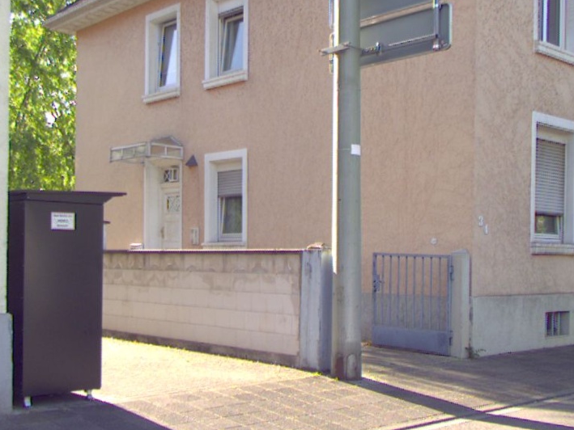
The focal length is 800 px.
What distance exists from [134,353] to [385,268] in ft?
15.4

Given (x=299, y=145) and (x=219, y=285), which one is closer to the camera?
(x=219, y=285)

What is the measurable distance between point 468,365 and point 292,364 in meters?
2.66

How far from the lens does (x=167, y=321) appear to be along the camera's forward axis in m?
12.1

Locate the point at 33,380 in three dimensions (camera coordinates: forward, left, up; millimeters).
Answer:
(7199, 2350, -1478)

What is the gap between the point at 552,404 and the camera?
29.4 feet

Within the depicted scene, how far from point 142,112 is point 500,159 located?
8.88 meters

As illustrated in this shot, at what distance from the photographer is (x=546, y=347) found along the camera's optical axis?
43.5ft

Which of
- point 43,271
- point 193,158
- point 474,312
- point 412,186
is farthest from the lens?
point 193,158

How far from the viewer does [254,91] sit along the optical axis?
52.3ft

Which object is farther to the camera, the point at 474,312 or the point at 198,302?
the point at 474,312

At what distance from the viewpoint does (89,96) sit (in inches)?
799

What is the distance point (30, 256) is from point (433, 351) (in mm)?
6999

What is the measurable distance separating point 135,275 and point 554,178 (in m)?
7.49

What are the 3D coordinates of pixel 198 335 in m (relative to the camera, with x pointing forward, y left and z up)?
(11.56, 1.29, -1.69)

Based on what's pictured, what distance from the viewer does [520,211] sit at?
13385 millimetres

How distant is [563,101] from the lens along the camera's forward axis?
47.4ft

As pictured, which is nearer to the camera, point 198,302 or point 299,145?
point 198,302

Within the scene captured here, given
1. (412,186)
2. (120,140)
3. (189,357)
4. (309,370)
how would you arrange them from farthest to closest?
(120,140), (412,186), (189,357), (309,370)

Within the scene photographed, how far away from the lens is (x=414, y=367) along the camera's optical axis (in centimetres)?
1074

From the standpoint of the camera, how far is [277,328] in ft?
34.3

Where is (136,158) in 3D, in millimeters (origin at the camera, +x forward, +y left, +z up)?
(18622, 3537, 1280)

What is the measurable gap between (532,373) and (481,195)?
113 inches
